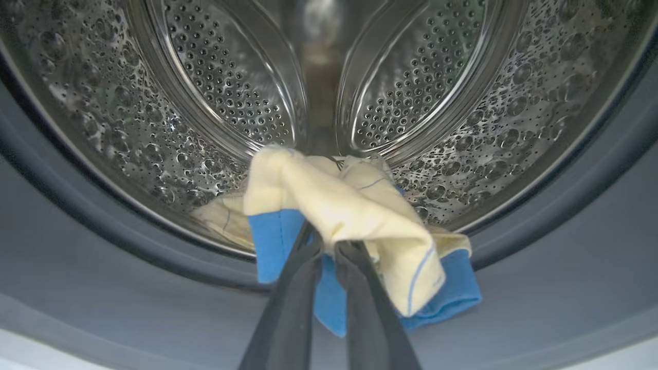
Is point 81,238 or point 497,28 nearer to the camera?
point 81,238

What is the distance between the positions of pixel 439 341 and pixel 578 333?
0.211 ft

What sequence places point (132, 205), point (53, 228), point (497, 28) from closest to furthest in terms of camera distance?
point (53, 228), point (132, 205), point (497, 28)

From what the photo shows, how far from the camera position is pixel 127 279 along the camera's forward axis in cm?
13.1

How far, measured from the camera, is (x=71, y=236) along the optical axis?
0.120 meters

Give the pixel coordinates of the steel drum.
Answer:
[463,103]

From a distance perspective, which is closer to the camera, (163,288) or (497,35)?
(163,288)

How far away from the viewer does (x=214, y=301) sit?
153 millimetres

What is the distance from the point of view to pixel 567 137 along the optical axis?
0.152m

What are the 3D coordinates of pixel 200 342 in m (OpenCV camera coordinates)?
(-0.067, 0.086, 0.128)

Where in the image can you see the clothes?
(354, 206)

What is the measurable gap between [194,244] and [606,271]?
0.766 feet

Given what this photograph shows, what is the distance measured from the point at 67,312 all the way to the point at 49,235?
3.9cm

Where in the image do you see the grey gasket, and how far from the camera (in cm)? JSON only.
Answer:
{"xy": [566, 231], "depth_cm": 13.1}

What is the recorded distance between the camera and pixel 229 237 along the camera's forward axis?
0.636 feet

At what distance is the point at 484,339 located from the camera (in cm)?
12.7

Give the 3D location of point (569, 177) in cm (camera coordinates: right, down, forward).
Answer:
(14.0, -0.1, 14.2)

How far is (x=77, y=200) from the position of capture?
13.0 cm

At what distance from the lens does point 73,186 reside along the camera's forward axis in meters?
0.131

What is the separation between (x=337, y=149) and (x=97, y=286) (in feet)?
1.177
